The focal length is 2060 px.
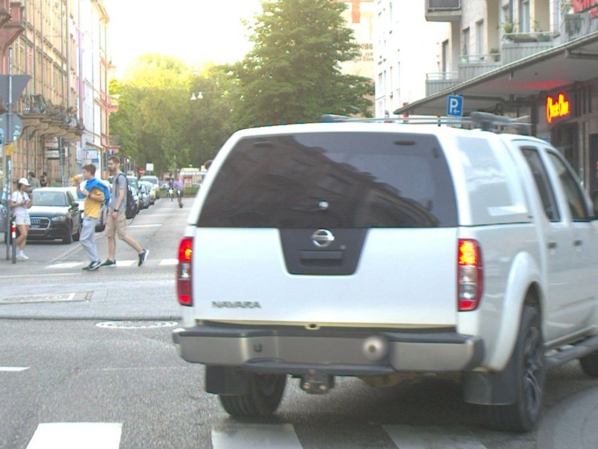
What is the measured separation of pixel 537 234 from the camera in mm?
11918

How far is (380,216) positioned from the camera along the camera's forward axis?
10918 mm

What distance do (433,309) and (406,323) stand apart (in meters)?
0.17

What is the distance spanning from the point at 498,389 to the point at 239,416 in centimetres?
161

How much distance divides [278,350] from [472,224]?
1.25 metres

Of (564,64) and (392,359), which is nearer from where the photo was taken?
(392,359)

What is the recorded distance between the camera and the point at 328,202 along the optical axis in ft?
36.0

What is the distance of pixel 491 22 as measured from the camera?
60434 millimetres

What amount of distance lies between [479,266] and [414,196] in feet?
1.72

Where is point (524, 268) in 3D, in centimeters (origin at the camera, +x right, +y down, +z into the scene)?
(124, 24, 1142)

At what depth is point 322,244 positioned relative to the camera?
1088 centimetres

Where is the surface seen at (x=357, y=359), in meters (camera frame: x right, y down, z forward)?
(0.31, 0.71, 10.90)

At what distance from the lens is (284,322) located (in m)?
11.1

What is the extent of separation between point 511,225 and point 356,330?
1086 mm

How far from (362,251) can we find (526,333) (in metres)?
1.09

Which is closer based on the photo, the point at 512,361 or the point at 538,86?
the point at 512,361

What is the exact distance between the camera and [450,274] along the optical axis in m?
10.7

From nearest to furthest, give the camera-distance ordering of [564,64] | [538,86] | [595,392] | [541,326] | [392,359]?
[392,359] → [541,326] → [595,392] → [564,64] → [538,86]

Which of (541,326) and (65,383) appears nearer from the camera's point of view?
(541,326)

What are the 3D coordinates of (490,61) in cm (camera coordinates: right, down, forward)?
(510, -431, 5505)

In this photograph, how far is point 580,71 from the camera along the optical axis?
1682 inches

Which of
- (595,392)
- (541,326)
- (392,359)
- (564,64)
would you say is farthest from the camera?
(564,64)

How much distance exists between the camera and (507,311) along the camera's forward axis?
1092 centimetres
